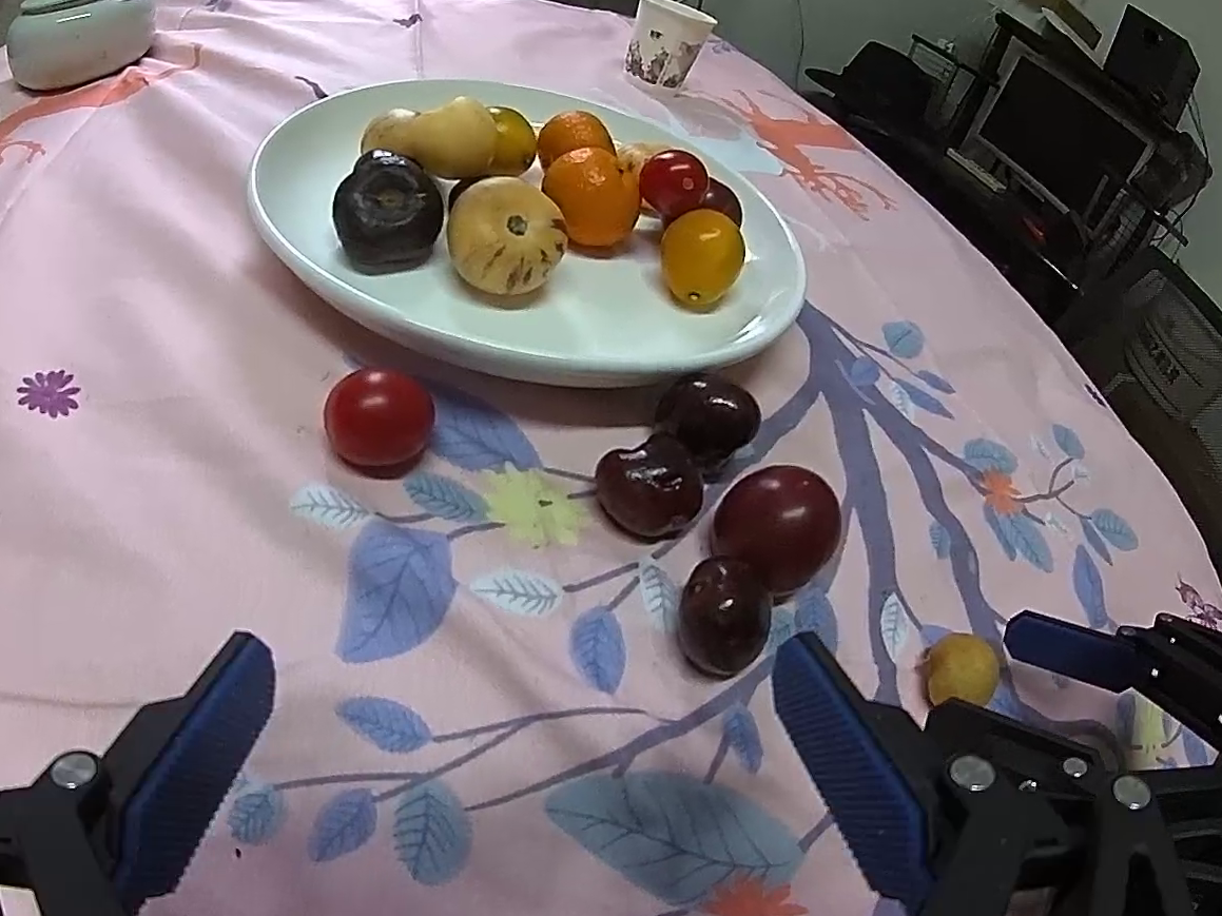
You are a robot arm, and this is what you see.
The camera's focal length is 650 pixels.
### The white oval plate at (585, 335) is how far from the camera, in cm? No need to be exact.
About 25 cm.

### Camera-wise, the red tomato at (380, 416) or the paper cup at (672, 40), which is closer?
That would be the red tomato.

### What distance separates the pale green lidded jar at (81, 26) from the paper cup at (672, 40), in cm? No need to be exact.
Just about 49 cm.

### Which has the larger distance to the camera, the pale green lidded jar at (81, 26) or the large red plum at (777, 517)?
Probably the pale green lidded jar.

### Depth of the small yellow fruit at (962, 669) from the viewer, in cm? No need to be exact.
The camera is 16 cm from the small yellow fruit at (962, 669).

